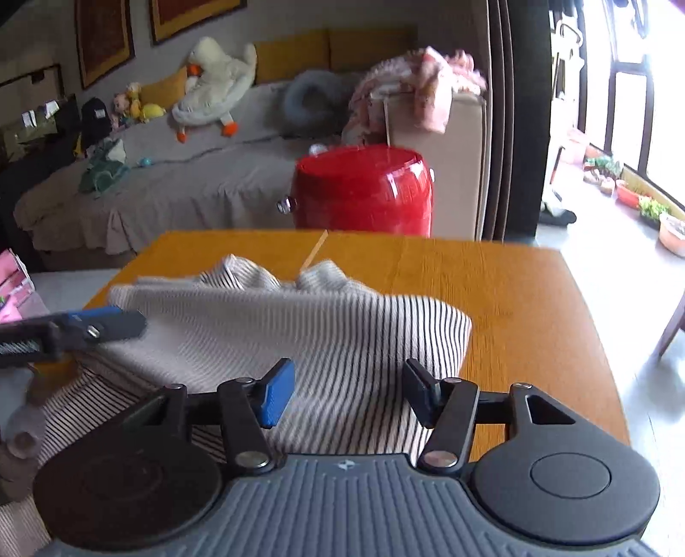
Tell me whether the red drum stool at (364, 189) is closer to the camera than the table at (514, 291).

no

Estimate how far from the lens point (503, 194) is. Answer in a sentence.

Point (503, 194) sits 92 cm from the camera.

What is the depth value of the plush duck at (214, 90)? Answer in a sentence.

Seen from the camera, the plush duck at (214, 90) lies at a depth of 124 cm.

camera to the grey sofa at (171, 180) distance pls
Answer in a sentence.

In camera coordinates, the grey sofa at (171, 180) has a depth of 107 cm.

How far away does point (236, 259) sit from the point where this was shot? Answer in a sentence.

Point (236, 259) lies at roughly 27 cm from the camera.

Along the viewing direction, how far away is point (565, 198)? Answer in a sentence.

Along the camera's viewing axis, point (565, 198) is 175 cm out.

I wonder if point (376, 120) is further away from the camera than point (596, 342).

yes

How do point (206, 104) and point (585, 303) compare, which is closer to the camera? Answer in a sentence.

Looking at point (206, 104) and point (585, 303), the camera sits closer to point (585, 303).

